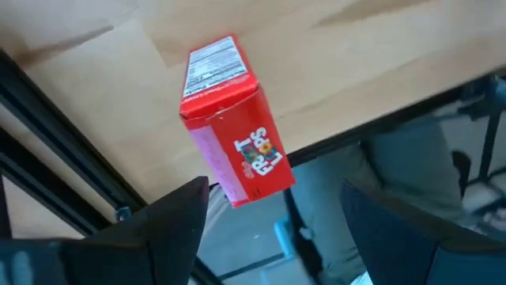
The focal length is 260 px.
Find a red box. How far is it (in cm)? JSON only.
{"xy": [238, 119], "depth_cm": 12.8}
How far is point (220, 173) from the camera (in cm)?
14.3
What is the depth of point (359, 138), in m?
0.30
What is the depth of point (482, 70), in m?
0.29
